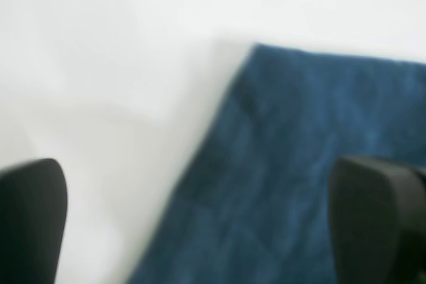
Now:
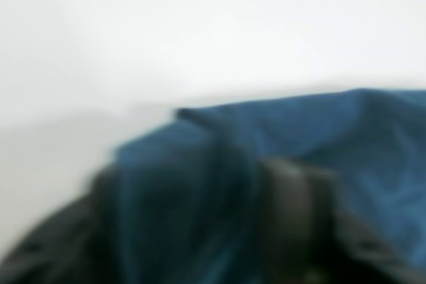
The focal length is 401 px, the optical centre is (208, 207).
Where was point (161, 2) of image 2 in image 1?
out of view
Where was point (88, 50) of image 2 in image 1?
[327, 20]
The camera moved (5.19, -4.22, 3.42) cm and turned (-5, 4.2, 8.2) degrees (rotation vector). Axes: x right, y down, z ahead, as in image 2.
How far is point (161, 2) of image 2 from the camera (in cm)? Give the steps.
Same point in image 1: out of view, so can't triangulate
Depth by eye ≈ 10.7 cm
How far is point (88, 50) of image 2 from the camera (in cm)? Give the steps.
Same point in image 1: (327, 20)
Lens distortion: small
With the camera's turn undone = (327, 20) rotated by (5, -4.2, -8.2) degrees = (270, -35)
Parallax in x = 270 - 88 = 182 px
Pixels from centre = 270 - 208 = 62 px
Depth = (focal length * move right - pixels from centre * move ahead) / parallax = (401 * 5.19 - 62 * 3.42) / 182 = (2081.19 - 212.04) / 182 = 1869.15 / 182 = 10.3 cm
